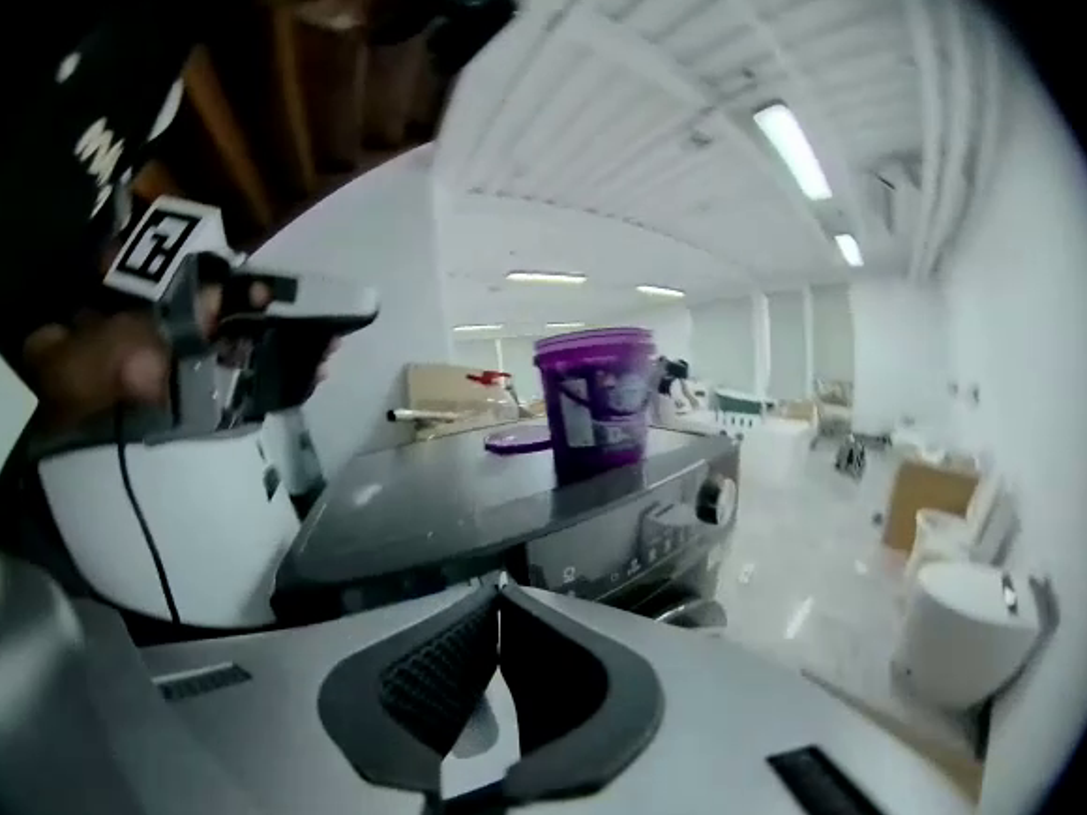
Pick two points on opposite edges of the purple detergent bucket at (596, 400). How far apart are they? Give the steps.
Real size ≈ 13.5 cm
Edge pixels: (546, 412), (652, 395)
Size in the image = √((652 − 546)² + (412 − 395)²) = 107 px
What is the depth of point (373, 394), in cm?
146.5
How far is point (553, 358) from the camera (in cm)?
33.1
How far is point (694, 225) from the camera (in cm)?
227.9
